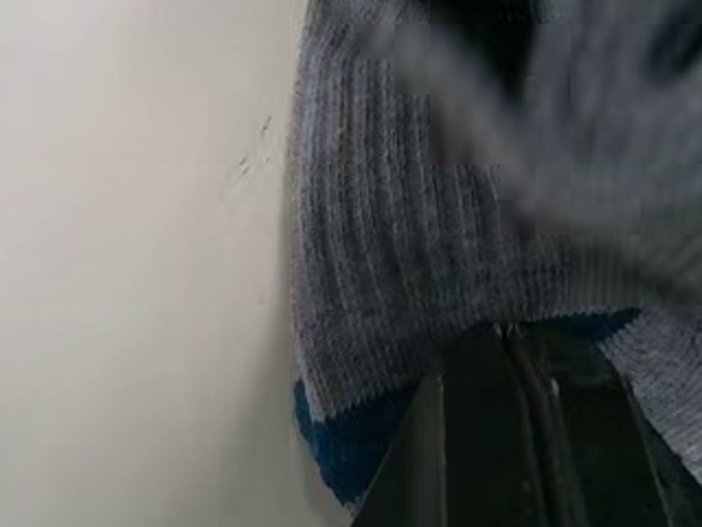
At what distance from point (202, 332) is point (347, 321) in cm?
2.2

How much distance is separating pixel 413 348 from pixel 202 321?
30mm

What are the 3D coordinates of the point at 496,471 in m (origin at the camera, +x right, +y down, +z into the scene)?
(0.011, 0.016, 0.066)

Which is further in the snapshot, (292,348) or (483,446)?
(292,348)

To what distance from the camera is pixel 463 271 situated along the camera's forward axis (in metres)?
0.09

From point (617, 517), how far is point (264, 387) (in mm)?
52

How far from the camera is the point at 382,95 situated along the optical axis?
96mm

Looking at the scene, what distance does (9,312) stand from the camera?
0.389 ft

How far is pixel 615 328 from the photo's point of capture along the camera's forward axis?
9.1 centimetres

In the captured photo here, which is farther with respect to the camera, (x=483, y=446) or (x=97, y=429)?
(x=97, y=429)

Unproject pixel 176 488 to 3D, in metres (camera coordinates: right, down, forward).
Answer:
(-0.020, 0.026, 0.104)

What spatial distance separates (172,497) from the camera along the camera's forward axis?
0.10 m

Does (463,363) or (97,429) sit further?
(97,429)

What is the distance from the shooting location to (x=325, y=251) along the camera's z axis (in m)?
0.10

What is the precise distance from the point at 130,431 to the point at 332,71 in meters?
0.05

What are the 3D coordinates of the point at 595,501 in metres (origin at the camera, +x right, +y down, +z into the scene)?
(0.018, 0.017, 0.062)

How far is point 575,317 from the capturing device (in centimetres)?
9.1

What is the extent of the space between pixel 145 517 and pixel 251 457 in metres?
0.01

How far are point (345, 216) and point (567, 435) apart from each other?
0.04 metres

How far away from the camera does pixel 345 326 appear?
0.319ft

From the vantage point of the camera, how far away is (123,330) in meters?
0.11
